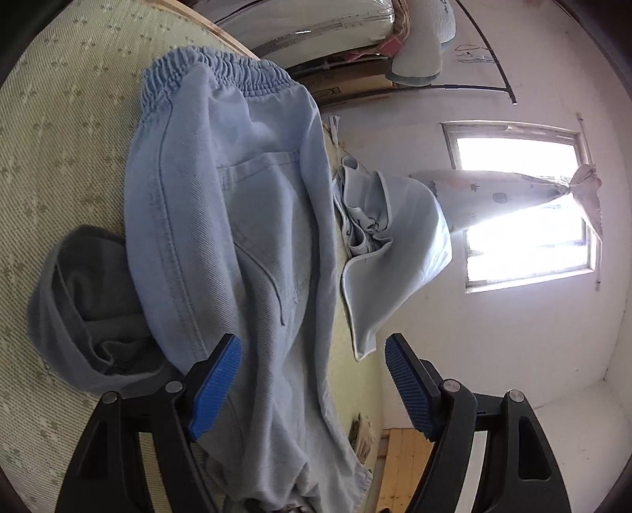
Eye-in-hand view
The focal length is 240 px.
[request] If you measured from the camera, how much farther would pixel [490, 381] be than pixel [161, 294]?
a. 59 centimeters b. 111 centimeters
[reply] b.
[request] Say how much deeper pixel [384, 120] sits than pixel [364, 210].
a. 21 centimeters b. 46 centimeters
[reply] a.
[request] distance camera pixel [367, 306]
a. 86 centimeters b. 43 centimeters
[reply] a.
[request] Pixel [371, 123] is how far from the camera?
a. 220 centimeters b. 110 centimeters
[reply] b.
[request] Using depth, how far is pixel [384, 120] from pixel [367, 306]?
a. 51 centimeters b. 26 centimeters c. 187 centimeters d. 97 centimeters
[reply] d.
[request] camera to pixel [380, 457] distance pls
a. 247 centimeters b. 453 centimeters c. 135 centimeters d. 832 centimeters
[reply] c.
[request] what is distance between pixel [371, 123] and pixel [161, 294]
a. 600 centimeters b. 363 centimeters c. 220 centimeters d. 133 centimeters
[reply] d.
